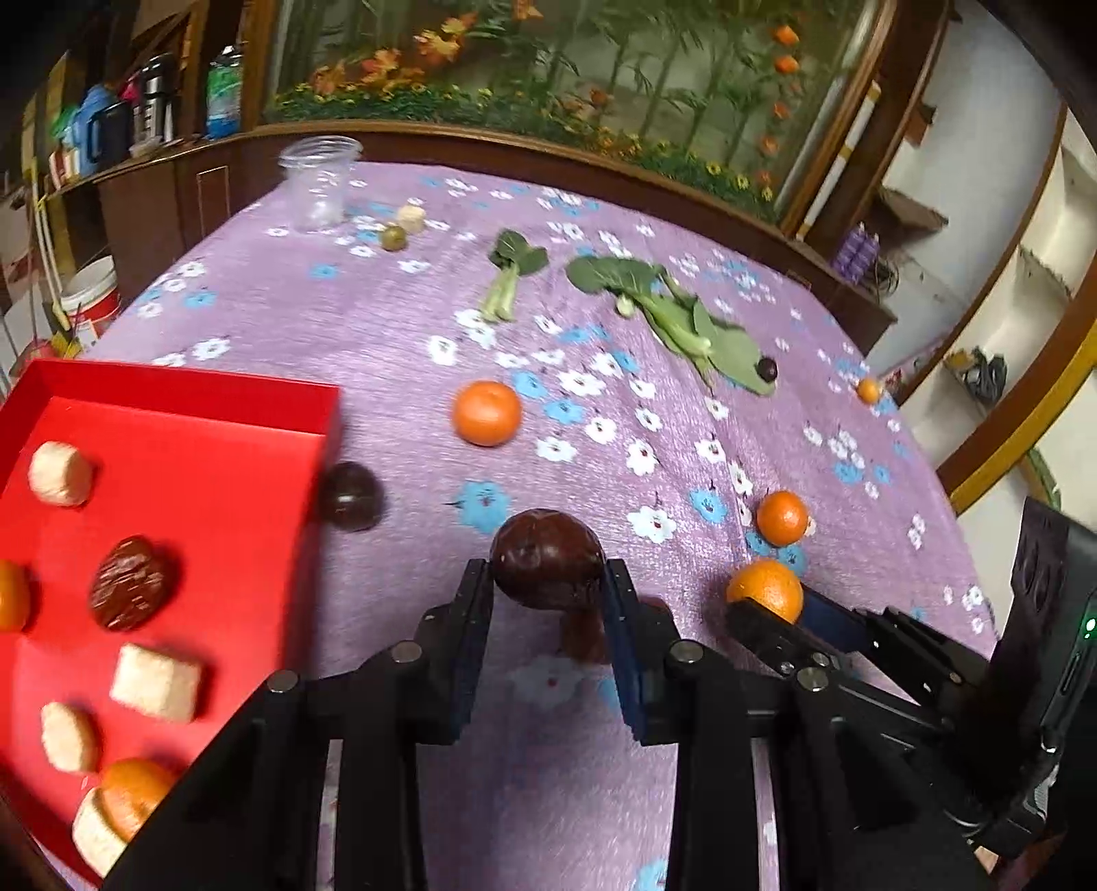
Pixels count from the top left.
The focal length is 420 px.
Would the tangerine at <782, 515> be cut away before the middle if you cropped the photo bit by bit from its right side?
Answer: Yes
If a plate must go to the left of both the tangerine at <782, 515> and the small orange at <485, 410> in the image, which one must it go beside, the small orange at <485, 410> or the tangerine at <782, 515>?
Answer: The small orange
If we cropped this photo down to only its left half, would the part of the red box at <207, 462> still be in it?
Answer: Yes
